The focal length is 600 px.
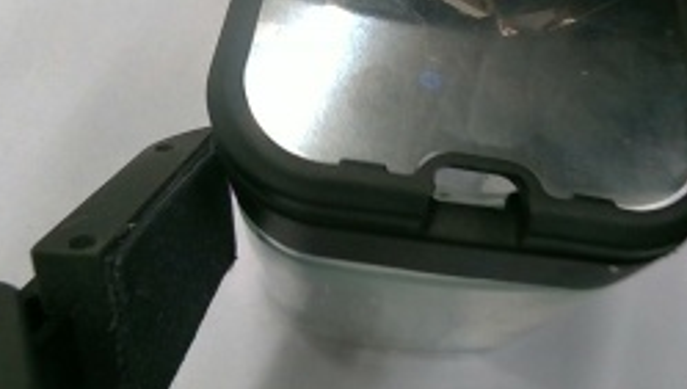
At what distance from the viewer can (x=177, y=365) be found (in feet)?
0.283

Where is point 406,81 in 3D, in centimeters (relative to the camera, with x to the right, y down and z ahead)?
(0.9, -1.5, 7.9)

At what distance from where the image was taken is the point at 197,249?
0.090 metres

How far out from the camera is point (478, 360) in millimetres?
155

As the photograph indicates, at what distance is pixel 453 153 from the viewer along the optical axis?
7.5 centimetres

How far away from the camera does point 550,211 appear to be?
0.237ft

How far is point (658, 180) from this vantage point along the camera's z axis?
7.5 cm

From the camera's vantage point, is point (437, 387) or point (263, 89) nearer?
point (263, 89)

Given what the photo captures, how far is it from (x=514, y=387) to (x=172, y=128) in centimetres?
11.8

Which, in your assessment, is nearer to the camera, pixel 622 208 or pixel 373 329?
pixel 622 208

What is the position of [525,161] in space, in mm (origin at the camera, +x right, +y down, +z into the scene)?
(23, -4, 75)

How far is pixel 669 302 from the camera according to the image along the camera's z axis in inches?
6.40

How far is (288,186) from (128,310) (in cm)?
2.3

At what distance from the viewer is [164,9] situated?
193mm

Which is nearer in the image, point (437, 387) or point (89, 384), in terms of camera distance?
point (89, 384)

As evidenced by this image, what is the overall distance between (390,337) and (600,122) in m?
0.082

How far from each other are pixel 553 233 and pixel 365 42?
0.035 m

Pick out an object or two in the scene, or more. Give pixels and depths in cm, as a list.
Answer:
- box (473, 28): 8.2 cm
